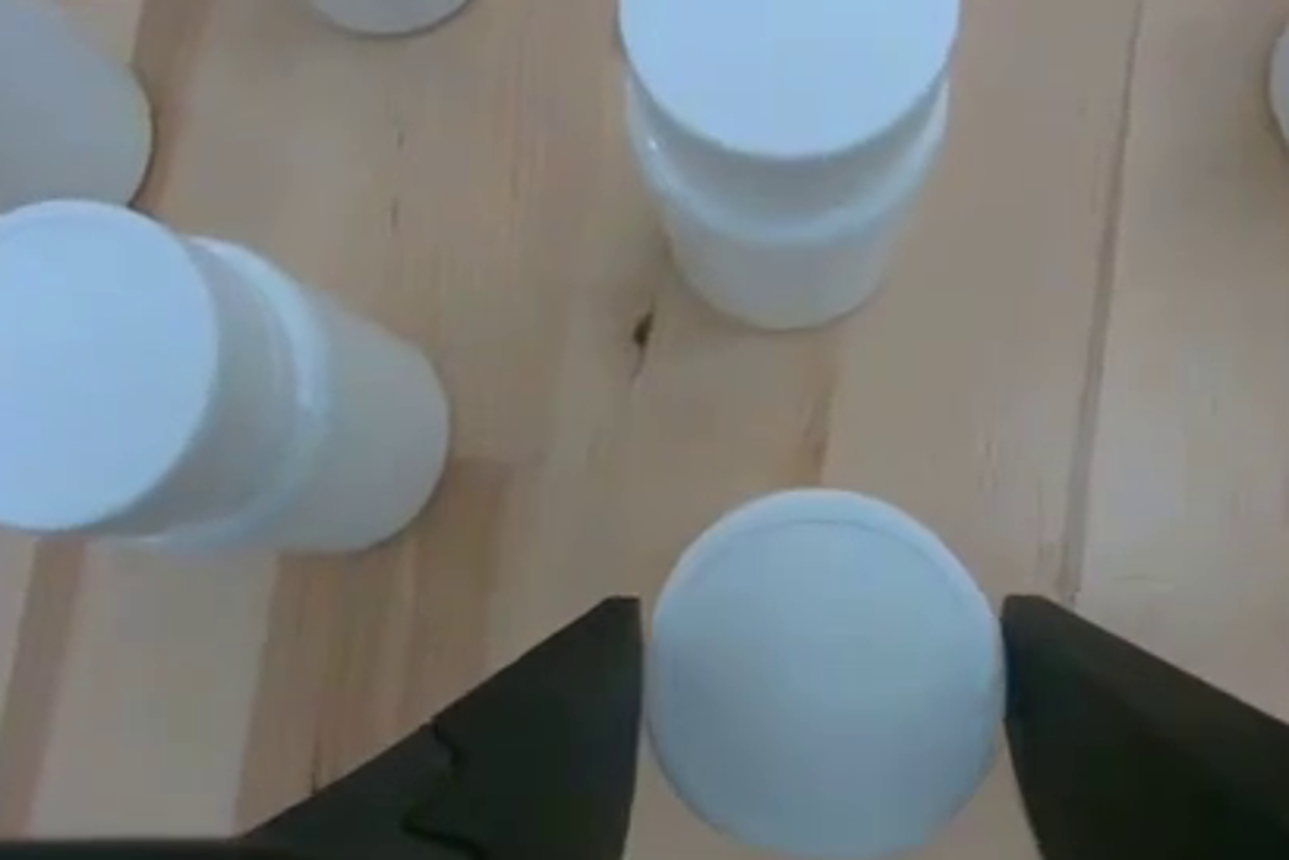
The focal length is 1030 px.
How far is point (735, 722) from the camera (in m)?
0.099
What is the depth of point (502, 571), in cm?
17.1
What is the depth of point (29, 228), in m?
0.107
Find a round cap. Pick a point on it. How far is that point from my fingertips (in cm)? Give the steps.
Where the fingertips would meet: pixel (823, 632), depth ≈ 10.9 cm
Round cap: pixel (824, 672), depth ≈ 9.9 cm
Ahead = object depth − fingertip depth = 9.9 − 10.9 = -1.0 cm
Right of the fingertips ≈ -0.1 cm
Down from the fingertips ≈ 0.2 cm
Straight-line distance = √(ahead² + right² + down²) = √((-1.0)² + (-0.1)² + 0.2²) = 1.0 cm
